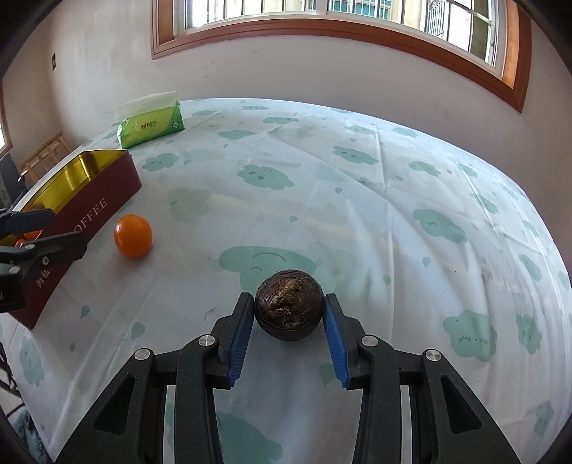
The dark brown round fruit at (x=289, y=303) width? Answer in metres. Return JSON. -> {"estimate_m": 0.037}
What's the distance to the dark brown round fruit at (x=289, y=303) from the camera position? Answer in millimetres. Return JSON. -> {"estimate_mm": 107}
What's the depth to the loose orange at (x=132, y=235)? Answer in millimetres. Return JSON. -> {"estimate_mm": 140}
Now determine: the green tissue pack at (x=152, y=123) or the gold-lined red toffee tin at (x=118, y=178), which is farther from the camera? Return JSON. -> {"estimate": "green tissue pack"}
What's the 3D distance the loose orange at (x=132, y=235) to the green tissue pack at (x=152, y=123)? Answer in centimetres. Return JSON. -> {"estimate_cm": 30.1}
